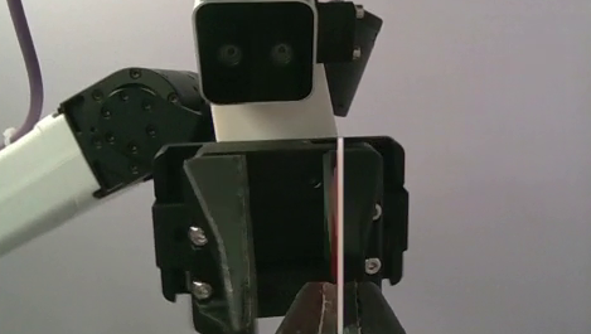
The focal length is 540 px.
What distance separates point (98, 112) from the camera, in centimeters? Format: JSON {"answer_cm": 29.5}
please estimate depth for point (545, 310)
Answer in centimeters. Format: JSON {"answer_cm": 78.3}
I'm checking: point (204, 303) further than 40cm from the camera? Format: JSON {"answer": false}
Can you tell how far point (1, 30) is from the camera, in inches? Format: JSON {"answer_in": 26.6}
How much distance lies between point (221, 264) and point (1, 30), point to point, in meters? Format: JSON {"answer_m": 0.642}
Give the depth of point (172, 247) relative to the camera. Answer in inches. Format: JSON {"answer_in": 8.8}
